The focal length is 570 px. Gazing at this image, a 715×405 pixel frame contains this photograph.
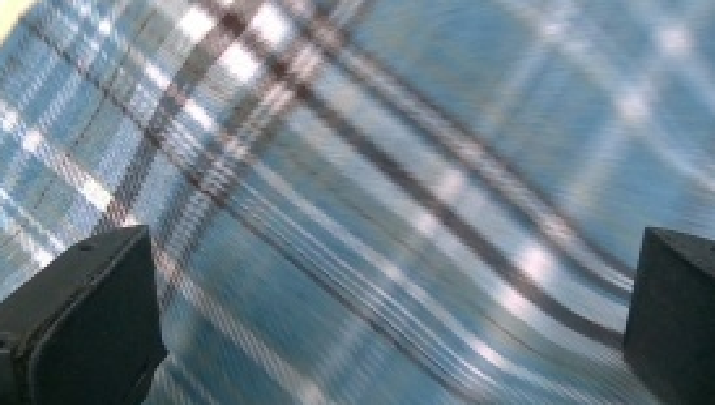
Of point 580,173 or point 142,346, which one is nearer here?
point 142,346

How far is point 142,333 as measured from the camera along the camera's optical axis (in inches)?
3.26

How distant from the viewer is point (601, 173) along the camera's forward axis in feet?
0.380

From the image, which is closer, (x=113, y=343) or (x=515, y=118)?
(x=113, y=343)

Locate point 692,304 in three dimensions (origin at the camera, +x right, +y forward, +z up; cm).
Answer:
(4.5, 7.6, -1.4)

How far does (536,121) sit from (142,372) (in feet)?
0.295

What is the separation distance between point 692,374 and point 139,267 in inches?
3.12

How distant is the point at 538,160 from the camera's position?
4.60 inches

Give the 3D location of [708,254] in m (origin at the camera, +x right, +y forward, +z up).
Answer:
(0.048, 0.078, -0.007)

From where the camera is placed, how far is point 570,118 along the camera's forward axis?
0.121m

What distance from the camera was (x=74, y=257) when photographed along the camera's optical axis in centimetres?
7.9

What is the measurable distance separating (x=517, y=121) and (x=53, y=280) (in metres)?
0.092

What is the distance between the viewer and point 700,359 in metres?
0.075

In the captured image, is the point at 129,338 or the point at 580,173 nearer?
the point at 129,338

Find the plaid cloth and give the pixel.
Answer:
(418, 176)

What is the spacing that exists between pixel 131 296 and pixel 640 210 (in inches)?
3.71

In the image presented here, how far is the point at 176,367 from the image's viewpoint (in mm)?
99

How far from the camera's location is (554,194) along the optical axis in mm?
114
